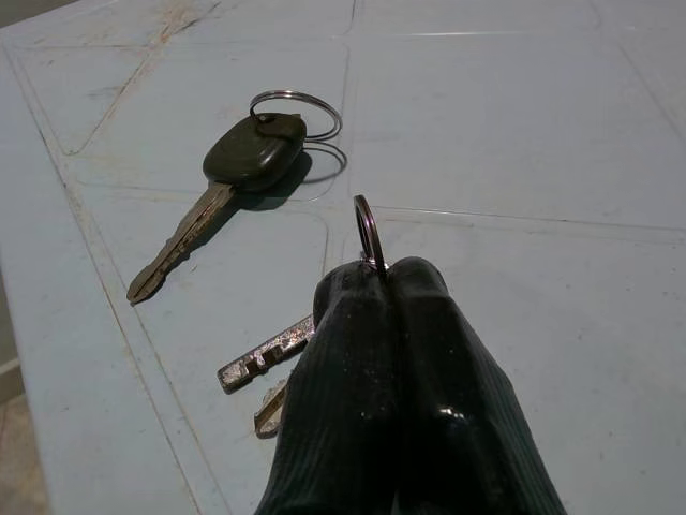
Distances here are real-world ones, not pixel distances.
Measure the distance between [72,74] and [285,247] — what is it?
18.2cm

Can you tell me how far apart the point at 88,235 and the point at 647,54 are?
220 millimetres

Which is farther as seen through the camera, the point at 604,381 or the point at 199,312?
the point at 199,312

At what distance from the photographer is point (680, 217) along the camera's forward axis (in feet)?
0.39

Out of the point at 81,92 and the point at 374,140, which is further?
the point at 81,92

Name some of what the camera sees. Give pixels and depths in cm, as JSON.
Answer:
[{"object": "black-headed key", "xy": [241, 172], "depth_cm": 13.7}]

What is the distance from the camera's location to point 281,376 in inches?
4.08

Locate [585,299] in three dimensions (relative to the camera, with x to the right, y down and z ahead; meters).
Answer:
(0.061, 0.012, 0.108)

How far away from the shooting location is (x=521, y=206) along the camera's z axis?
5.08 inches

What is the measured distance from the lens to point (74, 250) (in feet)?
0.46

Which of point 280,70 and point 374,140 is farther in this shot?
point 280,70

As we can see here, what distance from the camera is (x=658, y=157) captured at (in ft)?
0.44

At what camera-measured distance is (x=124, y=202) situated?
0.15 m

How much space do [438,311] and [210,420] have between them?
2.38 inches

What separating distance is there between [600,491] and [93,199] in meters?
0.17

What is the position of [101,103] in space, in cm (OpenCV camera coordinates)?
(-11.2, -6.9, 20.3)

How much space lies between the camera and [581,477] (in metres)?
0.08

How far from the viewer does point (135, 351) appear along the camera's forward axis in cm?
11.3
